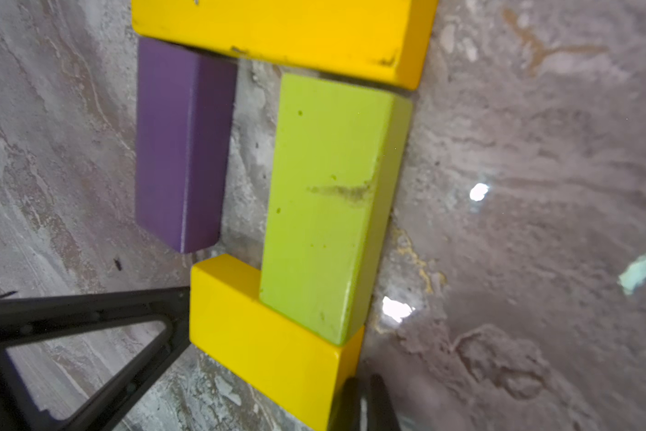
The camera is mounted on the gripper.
How wide does the hand have to open to take the purple bar (m)?
Answer:
around 0.032 meters
Please tell me how long the purple bar is. Answer in m.
Answer:
around 0.059 meters
How far apart are the purple bar near (185, 80) and the yellow block near (298, 368) in real space, point to point (m)?
Answer:
around 0.084 meters
